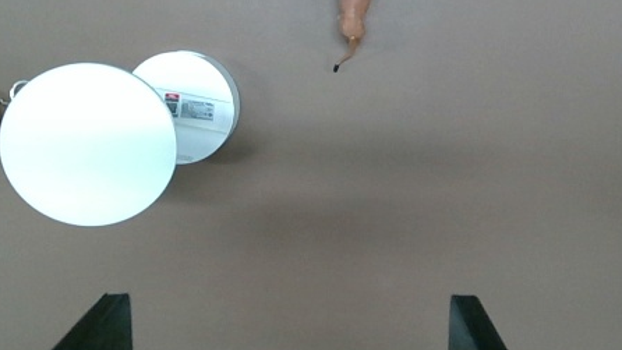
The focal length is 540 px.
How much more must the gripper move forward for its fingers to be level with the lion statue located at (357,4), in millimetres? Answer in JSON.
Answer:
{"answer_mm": 377}
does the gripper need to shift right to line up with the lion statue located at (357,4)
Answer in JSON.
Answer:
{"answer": true}
